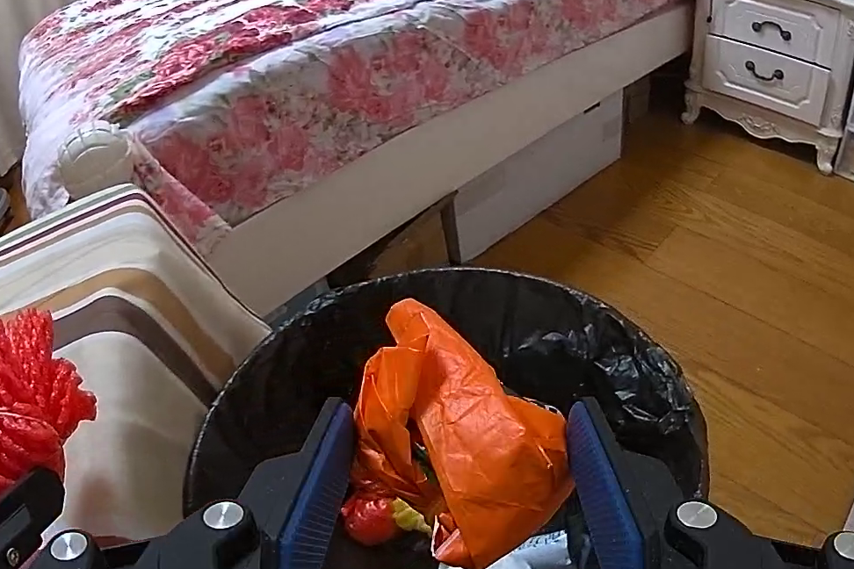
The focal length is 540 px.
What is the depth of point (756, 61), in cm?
134.3
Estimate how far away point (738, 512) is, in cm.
71.7
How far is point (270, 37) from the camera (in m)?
0.658
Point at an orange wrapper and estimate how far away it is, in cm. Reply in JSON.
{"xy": [497, 454], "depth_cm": 10.4}
